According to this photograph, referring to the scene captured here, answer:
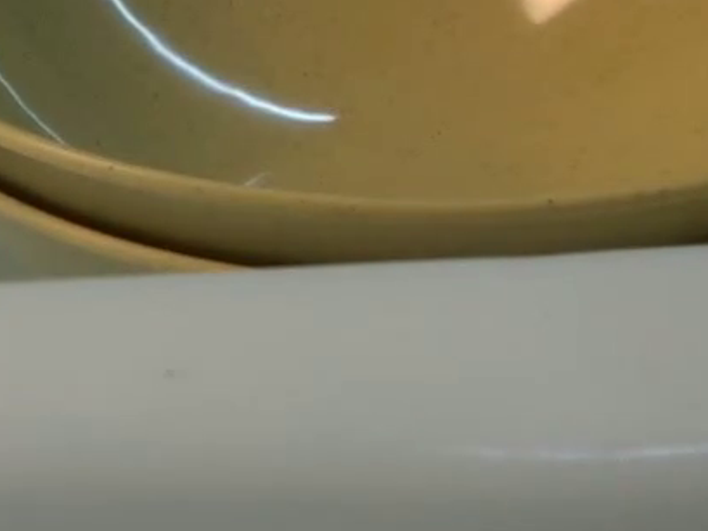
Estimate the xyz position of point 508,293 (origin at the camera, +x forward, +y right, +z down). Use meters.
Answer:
(0.134, 0.013, 0.002)

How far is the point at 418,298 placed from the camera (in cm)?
13.3

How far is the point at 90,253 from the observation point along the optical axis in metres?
0.244

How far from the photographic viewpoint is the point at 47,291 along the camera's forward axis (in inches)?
5.17

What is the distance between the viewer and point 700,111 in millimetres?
353

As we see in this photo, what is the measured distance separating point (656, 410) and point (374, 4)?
0.289m

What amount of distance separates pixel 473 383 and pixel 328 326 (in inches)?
0.52

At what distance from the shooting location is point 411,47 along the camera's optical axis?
399mm

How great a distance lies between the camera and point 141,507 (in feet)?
0.385

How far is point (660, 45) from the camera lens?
37.2 cm

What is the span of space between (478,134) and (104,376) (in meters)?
0.269

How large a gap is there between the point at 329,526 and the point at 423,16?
0.962 feet

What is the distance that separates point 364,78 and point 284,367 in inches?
10.90

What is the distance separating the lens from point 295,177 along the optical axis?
376 mm

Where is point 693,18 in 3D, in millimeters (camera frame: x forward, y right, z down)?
(369, 73, -54)

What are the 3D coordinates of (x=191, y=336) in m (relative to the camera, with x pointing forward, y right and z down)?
(0.128, -0.013, 0.006)

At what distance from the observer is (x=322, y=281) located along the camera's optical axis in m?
0.134

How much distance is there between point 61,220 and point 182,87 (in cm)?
14.0
